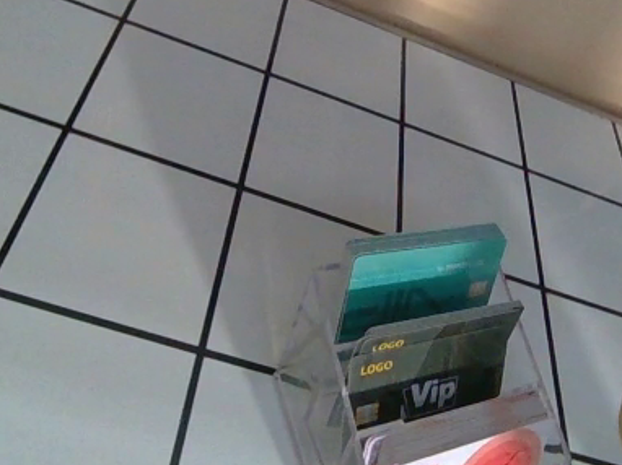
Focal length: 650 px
In this image, should the gripper shift left or right to widen the gap between itself and the black card near (x=435, y=373)?
Answer: left
Picture-wise, does getting the black card near (x=435, y=373) to the teal card near (x=419, y=275) require moving it down or up?
Answer: up
What lateral direction should the gripper take to approach the teal card near (x=419, y=275)?
Answer: right
